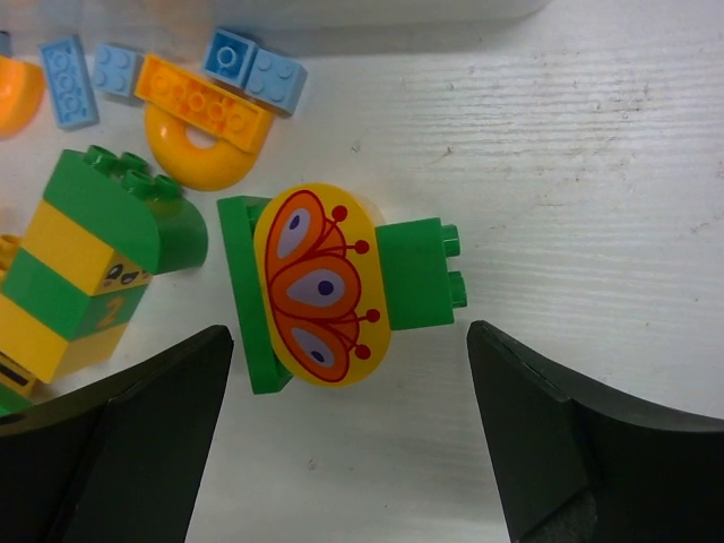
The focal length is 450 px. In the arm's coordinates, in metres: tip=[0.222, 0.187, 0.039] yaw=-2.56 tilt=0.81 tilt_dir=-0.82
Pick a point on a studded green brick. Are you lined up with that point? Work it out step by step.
Studded green brick: pixel (423, 293)
Spot straight below the gripper: (348, 332)
Offset right in the picture ≈ 0.025 m
Offset up in the picture ≈ 0.015 m
Picture right, in the arm's axes = (cos(yaw), sin(yaw)) = (cos(-2.56), sin(-2.56)) = (-0.836, -0.549)
Picture up, in the arm's axes = (-sin(yaw), cos(yaw)) = (0.549, -0.836)
Move = offset right * picture right + offset up * picture up = 0.025 * (-0.836, -0.549) + 0.015 * (0.549, -0.836) = (-0.013, -0.026) m
New position = tip + move = (0.222, 0.187) + (-0.013, -0.026) = (0.209, 0.161) m
Length of the move = sqrt((-0.013)^2 + (-0.026)^2) = 0.029 m
Lined up (within 0.02 m)? 0.029 >= 0.02, so no
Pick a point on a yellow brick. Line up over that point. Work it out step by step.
Yellow brick: pixel (57, 240)
Spot straight below the gripper: (348, 332)
Offset right in the picture ≈ -0.096 m
Offset up in the picture ≈ 0.032 m
Picture right, in the arm's axes = (cos(yaw), sin(yaw)) = (cos(-2.56), sin(-2.56)) = (-0.836, -0.549)
Picture up, in the arm's axes = (-sin(yaw), cos(yaw)) = (0.549, -0.836)
Move = offset right * picture right + offset up * picture up = -0.096 * (-0.836, -0.549) + 0.032 * (0.549, -0.836) = (0.098, 0.026) m
New position = tip + move = (0.222, 0.187) + (0.098, 0.026) = (0.320, 0.213) m
Length of the move = sqrt(0.098^2 + 0.026^2) = 0.101 m
Lined up to begin with (within 0.02 m)? 0.101 >= 0.02, so no
